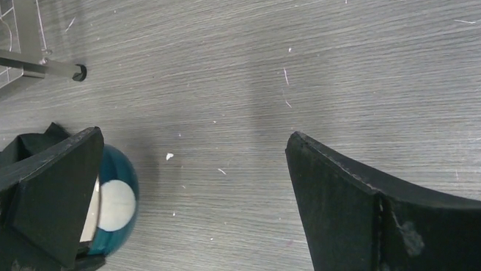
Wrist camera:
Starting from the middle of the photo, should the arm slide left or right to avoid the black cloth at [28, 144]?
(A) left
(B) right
(B) right
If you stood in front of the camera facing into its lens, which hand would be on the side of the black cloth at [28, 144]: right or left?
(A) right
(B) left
(A) right
